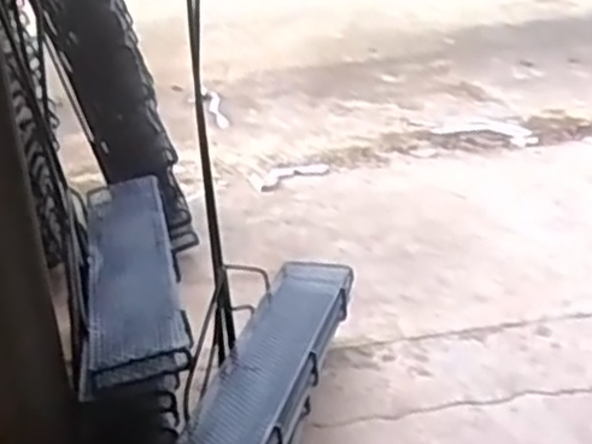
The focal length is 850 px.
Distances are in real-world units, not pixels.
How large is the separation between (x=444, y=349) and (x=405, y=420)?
0.878 feet

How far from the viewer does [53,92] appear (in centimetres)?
264.7

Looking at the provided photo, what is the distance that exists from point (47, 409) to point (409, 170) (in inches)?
66.17

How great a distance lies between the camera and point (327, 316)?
1.596m

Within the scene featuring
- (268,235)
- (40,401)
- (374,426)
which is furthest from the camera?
(268,235)

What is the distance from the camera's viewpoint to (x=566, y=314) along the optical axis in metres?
1.846

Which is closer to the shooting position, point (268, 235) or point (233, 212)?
point (268, 235)

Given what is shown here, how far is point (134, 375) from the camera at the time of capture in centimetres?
129.2

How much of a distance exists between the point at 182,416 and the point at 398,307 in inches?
28.62

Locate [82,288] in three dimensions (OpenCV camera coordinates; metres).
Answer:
(-0.347, 0.109, 1.369)

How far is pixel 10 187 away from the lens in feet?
4.021

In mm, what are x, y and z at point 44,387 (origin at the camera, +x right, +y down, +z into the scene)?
(-402, 264, 1339)

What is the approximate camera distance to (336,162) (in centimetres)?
298.8

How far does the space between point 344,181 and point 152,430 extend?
4.876 ft

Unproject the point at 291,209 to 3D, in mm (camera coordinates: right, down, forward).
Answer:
(-15, -39, 2583)

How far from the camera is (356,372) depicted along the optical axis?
5.629ft

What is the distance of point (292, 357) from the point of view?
5.125 ft

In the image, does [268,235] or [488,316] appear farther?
[268,235]

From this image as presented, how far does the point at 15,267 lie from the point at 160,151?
77.9cm

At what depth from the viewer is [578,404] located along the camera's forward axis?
1.558 metres

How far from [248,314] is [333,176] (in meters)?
1.153

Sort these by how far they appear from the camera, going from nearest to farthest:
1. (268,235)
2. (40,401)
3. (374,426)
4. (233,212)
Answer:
(40,401), (374,426), (268,235), (233,212)

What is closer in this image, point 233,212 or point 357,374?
point 357,374
